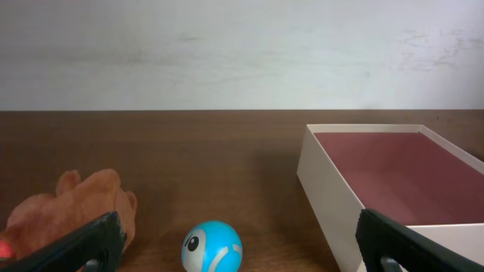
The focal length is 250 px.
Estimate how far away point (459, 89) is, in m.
0.685
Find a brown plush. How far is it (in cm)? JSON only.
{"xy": [49, 215], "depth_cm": 22.2}
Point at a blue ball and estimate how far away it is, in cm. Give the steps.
Pixel: (212, 244)
Endpoints: (182, 246), (241, 246)
Span in the image = 241 − 182 = 59 px
Real span ≈ 5.5 cm
Distance = focal length × real span / span in the image = 250 × 5.5 / 59 = 23.3 cm
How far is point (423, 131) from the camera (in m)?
0.374
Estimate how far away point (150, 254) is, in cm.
26.8
